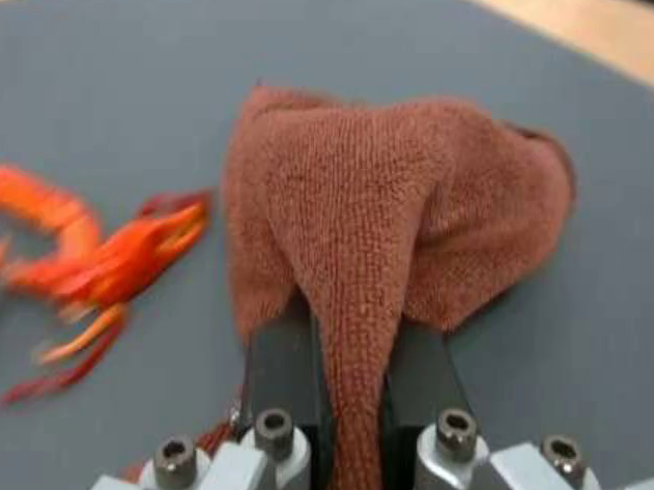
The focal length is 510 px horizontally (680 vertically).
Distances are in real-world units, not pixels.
distance the spot at (171, 210) to the spot at (343, 249):
9.8 cm
the spot at (508, 320) camera distance:
17.0 cm
depth excess of the spot at (405, 88) over the spot at (444, 428):
18.3 cm
the spot at (108, 458) camera depth:
12.8 cm
the spot at (405, 88) to the spot at (508, 320) straight line:
12.9 cm
